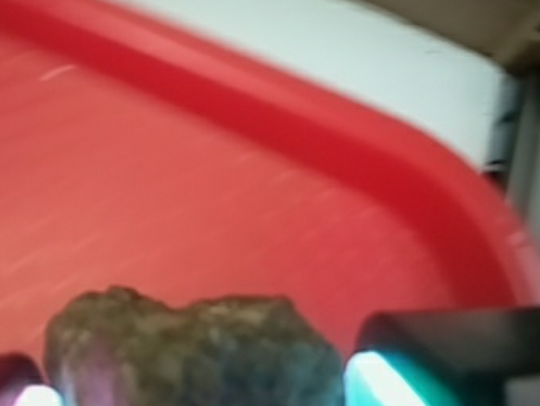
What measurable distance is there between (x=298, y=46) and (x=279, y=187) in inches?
2.04

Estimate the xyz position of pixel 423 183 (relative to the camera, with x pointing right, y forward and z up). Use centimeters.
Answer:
(3.8, 13.5, 0.5)

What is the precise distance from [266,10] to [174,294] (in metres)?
0.096

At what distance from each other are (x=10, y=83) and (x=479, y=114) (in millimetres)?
143

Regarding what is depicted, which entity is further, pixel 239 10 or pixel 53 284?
pixel 239 10

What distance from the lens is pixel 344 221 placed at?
143 millimetres

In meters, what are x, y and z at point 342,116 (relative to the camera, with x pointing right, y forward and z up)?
(0.018, 0.133, 0.021)

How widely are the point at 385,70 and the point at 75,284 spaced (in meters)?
0.114

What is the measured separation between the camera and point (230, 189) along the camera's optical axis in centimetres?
13.9

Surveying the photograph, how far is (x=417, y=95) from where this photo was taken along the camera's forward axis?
169 mm

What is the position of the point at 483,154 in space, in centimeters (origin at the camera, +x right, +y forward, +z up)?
(6.6, 16.8, 1.5)

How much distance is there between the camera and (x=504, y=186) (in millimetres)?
159

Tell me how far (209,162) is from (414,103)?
7.0cm

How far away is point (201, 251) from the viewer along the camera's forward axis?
13.3 centimetres

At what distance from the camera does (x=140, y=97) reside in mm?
141

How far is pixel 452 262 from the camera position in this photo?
5.52 inches

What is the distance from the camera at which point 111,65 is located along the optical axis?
137 millimetres

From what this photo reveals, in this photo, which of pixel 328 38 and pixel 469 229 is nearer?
pixel 469 229

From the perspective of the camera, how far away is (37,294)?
0.122m

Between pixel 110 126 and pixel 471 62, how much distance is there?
120 mm
